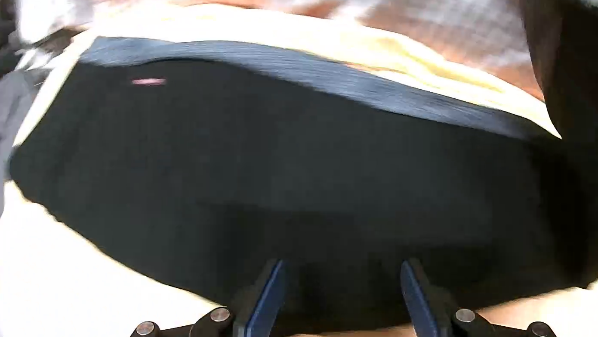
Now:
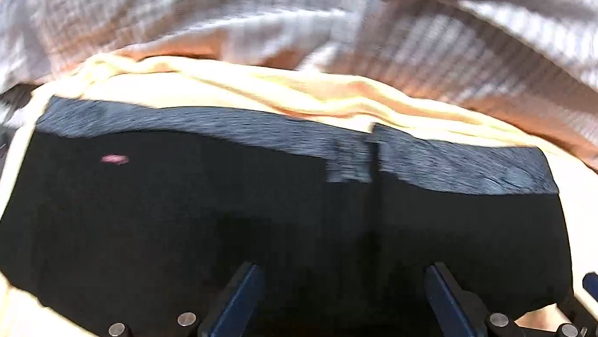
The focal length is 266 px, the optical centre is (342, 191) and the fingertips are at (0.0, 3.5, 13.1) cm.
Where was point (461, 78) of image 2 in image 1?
[485, 41]
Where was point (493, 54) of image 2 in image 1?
[515, 17]
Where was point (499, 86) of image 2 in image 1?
[521, 52]
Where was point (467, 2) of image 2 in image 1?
out of view
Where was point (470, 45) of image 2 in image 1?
[494, 8]
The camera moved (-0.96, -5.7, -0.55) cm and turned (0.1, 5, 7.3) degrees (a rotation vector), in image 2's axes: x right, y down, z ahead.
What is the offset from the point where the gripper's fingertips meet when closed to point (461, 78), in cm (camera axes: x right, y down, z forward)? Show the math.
In image 1: (485, 41)
Lens distortion: too large to triangulate
Depth: about 22.7 cm
Right of the camera: about 11.8 cm
Down from the camera: about -11.2 cm
From the fingertips = (right, down, depth) - fingertips = (11.8, -11.2, 22.7) - (0.0, 3.5, 13.1) = (11.8, -14.7, 9.6) cm
Would the fingertips close on that exact spot? no
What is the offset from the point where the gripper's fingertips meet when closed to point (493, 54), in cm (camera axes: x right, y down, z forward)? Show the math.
In image 1: (515, 17)
Lens distortion: too large to triangulate
Depth: about 19.1 cm
Right of the camera: about 13.8 cm
Down from the camera: about -12.6 cm
From the fingertips = (right, down, depth) - fingertips = (13.8, -12.6, 19.1) - (0.0, 3.5, 13.1) = (13.8, -16.1, 6.0) cm
Would the fingertips close on that exact spot? no
